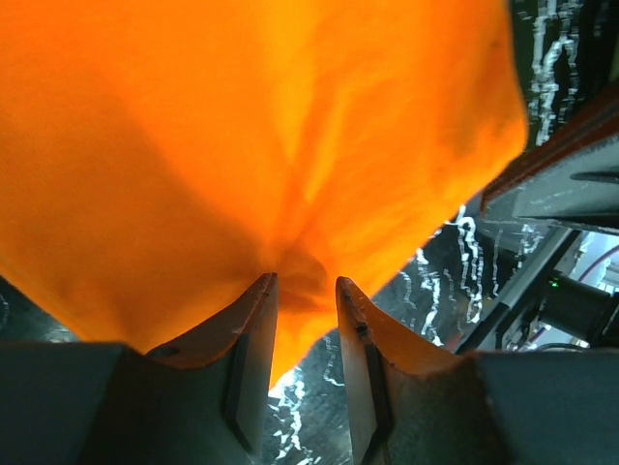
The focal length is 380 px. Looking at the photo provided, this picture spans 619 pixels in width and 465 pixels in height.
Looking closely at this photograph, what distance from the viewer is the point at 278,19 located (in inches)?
4.81

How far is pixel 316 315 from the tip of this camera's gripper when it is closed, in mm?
28

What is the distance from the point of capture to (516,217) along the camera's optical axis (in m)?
0.16

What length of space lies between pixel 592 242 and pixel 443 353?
58.9 cm

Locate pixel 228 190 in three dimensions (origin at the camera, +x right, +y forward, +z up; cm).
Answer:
(-2.9, 13.1, 1.6)

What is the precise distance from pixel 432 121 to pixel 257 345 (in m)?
0.13

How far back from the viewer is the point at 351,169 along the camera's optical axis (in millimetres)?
157

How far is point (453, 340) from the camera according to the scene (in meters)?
0.35

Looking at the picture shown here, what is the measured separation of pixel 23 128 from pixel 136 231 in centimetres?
3.9

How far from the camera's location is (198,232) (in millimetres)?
129

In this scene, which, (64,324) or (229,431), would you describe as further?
(64,324)

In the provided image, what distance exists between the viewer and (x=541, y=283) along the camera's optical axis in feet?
1.46

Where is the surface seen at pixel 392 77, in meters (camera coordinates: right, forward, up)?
(0.034, 0.155, 0.066)

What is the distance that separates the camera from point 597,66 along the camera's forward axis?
0.35 m

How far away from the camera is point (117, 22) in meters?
0.10

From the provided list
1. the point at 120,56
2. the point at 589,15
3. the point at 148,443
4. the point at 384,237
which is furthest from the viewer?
the point at 589,15

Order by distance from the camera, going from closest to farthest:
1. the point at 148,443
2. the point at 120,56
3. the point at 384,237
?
the point at 148,443 < the point at 120,56 < the point at 384,237

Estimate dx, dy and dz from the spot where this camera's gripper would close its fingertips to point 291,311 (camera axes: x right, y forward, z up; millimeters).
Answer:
(-6, 14, -13)

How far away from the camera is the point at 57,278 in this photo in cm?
10.8

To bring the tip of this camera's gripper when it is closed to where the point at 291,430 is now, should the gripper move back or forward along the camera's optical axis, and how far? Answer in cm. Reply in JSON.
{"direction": "forward", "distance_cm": 8.3}

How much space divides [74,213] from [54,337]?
49mm

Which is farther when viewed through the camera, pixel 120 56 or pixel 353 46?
pixel 353 46

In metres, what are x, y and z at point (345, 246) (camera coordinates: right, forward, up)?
(0.015, 0.165, -0.005)

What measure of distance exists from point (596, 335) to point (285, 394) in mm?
373

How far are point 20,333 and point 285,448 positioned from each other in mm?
172

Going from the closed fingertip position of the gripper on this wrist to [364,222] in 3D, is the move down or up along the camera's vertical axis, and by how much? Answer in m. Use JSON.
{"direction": "up", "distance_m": 0.025}

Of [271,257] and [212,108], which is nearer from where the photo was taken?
[212,108]
